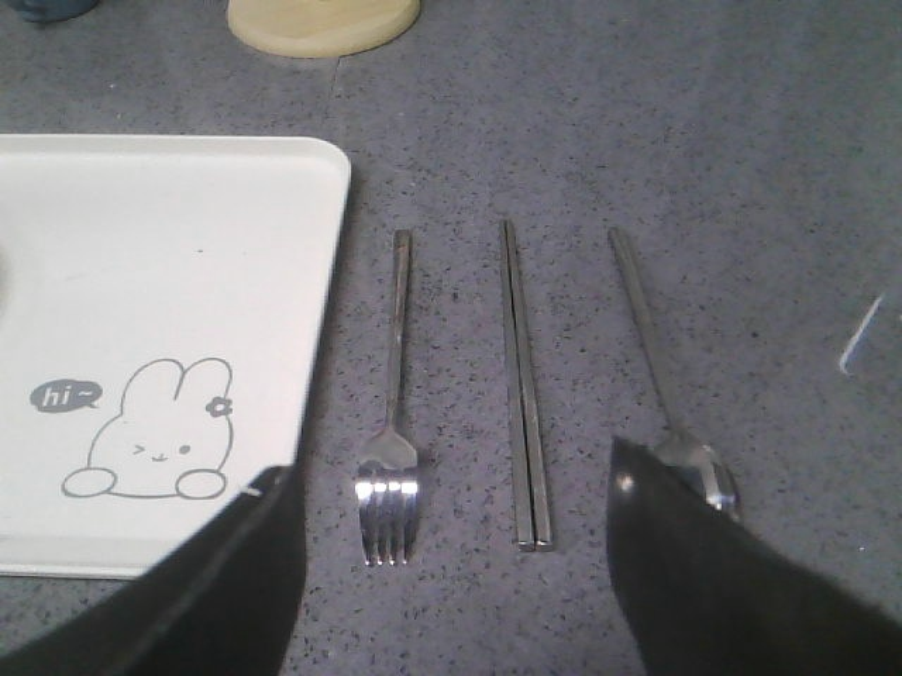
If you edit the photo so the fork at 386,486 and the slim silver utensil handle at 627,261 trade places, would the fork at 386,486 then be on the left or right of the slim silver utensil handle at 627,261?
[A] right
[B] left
A
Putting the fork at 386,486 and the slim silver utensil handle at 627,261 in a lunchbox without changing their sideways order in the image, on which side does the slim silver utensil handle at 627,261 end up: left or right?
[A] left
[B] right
B
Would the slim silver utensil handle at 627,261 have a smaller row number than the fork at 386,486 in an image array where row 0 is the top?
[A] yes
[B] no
A
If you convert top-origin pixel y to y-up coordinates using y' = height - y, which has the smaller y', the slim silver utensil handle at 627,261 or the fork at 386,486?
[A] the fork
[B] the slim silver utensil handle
A
